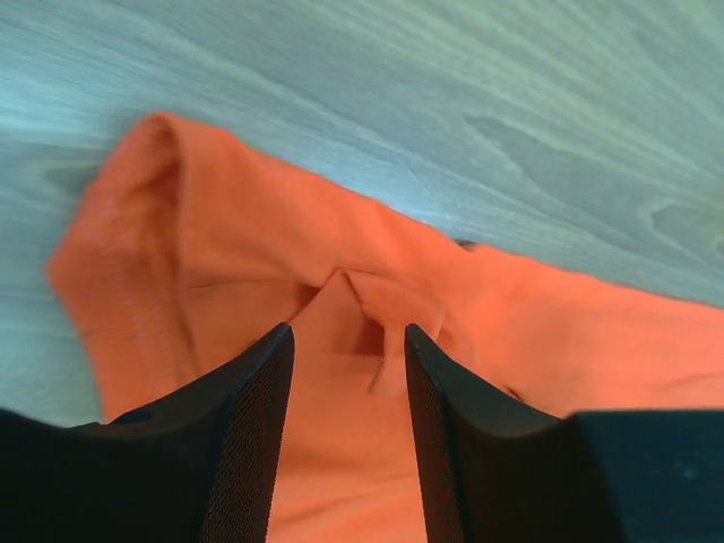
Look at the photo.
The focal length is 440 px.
Guess how far the spot at column 328, row 200 is from the lens.
A: 0.403 m
B: 1.854 m
C: 0.188 m
D: 0.865 m
C
Which is closest to the camera between the spot at column 290, row 430 and the spot at column 551, row 519?
A: the spot at column 551, row 519
B: the spot at column 290, row 430
A
the depth at the spot at column 436, row 436?
A: 0.054 m
B: 0.038 m
C: 0.110 m
D: 0.077 m
D
What is the distance between the camera and the spot at column 408, row 66?
A: 0.131 m
B: 0.085 m
C: 0.317 m
D: 0.204 m
D
Is the spot at column 646, row 59 or the spot at column 474, row 378 the nearer one?
A: the spot at column 474, row 378
B: the spot at column 646, row 59
A
Any idea how far the spot at column 436, row 436 is from the spot at column 551, row 519?
A: 0.026 m
B: 0.040 m
C: 0.061 m
D: 0.092 m
B
